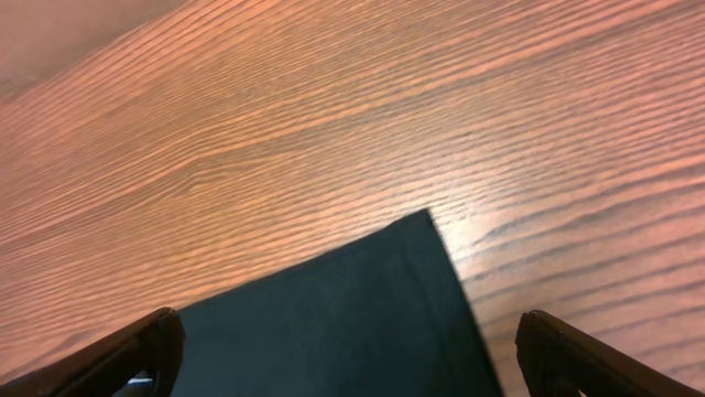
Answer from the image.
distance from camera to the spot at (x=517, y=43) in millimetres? 210
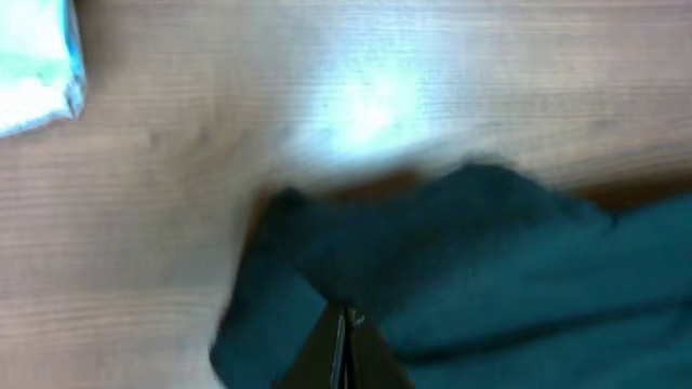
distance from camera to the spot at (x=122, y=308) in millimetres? 270
